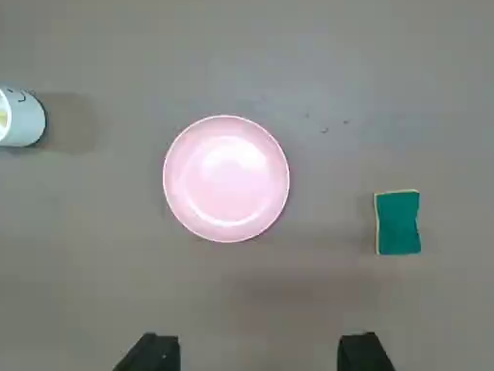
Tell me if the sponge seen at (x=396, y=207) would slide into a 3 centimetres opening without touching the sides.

No.

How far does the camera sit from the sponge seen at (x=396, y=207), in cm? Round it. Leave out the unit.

59

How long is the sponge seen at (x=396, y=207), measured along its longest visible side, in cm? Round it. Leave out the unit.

10

